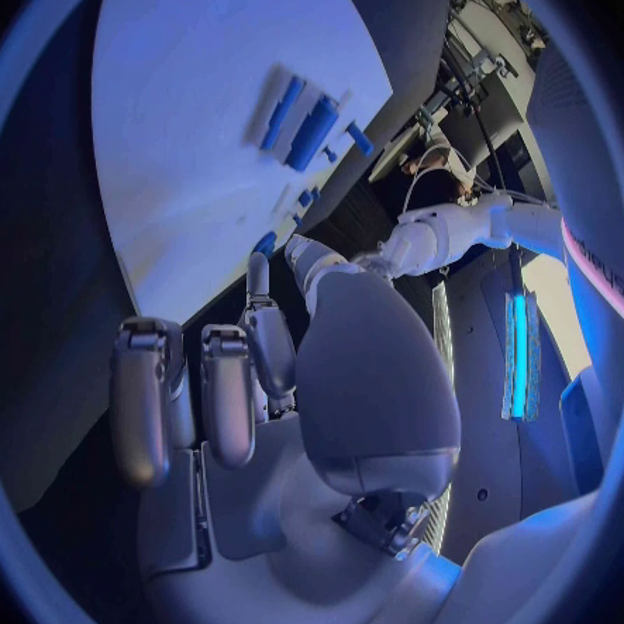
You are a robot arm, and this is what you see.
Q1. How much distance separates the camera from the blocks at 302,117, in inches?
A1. 4.8

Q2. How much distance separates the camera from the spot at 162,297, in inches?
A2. 6.9

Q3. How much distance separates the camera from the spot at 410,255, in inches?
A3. 12.5

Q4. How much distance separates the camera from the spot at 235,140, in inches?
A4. 4.3

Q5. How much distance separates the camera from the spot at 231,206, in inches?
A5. 6.8

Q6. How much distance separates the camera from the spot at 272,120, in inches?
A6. 4.2

